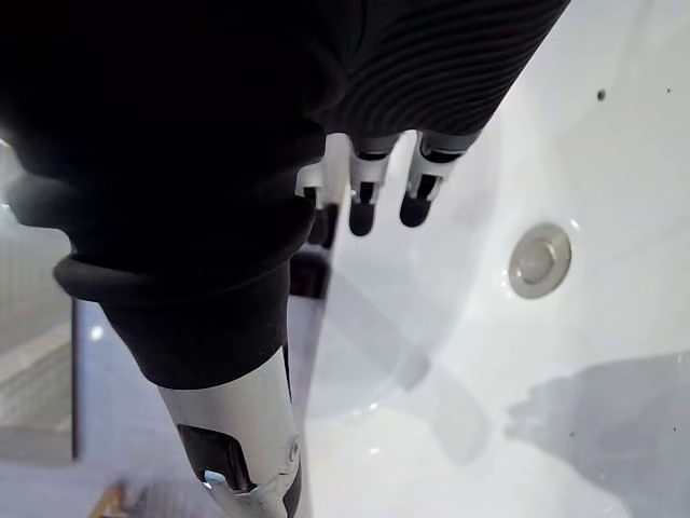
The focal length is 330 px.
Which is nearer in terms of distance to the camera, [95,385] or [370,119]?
[370,119]

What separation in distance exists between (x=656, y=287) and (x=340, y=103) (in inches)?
5.91

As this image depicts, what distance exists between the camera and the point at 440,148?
0.108m

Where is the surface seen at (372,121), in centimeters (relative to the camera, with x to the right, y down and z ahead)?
(0.9, -3.7, 8.0)

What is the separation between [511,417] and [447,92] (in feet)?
0.676

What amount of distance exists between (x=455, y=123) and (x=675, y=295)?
11.7 cm

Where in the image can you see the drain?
(536, 260)

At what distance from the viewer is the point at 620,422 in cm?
13.7

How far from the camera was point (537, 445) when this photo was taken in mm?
181

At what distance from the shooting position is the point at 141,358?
0.198 ft

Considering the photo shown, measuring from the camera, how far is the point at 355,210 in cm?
17.2

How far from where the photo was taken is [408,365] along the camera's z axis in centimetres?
32.4

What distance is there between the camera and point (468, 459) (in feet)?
0.747

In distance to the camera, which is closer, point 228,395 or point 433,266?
point 228,395

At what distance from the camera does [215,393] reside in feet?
0.204

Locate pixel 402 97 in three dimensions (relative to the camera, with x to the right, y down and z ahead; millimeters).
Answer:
(14, -38, 72)

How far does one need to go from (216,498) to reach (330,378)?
0.272 m

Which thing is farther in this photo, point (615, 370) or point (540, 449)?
point (540, 449)
